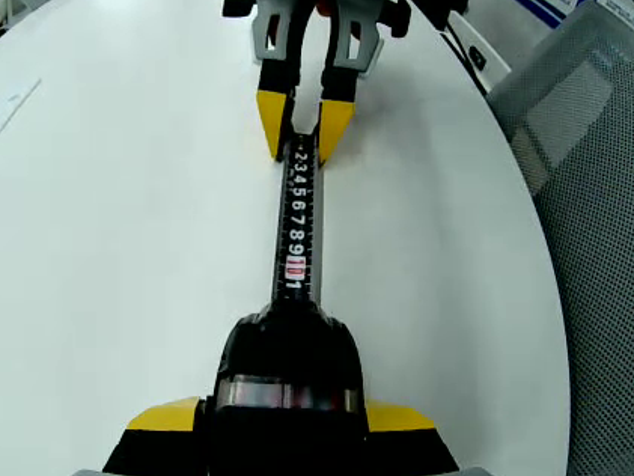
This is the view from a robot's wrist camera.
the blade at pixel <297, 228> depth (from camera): 18.5 cm
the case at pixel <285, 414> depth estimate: 6.9 cm
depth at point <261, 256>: 18.3 cm
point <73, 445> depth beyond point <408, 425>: 2.7 cm
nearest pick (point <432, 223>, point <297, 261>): point <297, 261>
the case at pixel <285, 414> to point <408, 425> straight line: 4.2 cm
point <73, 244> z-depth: 17.3 cm
